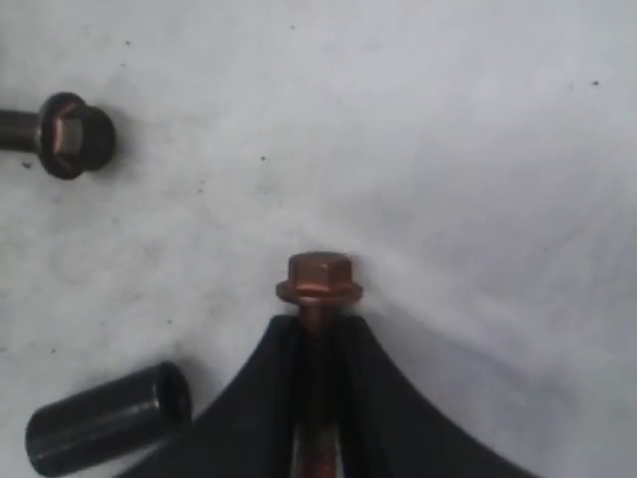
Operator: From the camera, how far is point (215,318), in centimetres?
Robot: 13.0cm
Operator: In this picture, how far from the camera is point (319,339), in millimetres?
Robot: 108mm
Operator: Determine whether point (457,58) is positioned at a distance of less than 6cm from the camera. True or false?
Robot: False
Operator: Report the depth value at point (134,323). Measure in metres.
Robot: 0.131m
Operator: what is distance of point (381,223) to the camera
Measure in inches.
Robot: 5.0in
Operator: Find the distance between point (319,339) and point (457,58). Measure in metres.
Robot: 0.077m
